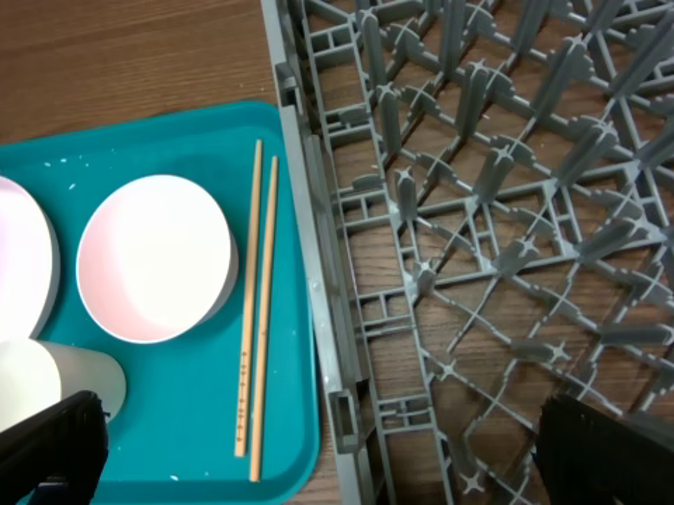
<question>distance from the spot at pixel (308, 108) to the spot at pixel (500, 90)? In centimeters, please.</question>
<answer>Approx. 13.7 cm</answer>
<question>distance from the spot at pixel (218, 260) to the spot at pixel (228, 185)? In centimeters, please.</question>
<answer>Approx. 6.5 cm</answer>
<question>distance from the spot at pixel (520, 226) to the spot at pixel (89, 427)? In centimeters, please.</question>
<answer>Approx. 29.4 cm</answer>
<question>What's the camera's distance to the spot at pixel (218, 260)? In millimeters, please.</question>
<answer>Approx. 346 mm</answer>
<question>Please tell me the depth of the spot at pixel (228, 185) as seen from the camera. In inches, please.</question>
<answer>Approx. 14.5 in</answer>
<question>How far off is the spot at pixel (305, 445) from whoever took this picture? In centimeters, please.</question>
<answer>Approx. 31.8 cm</answer>
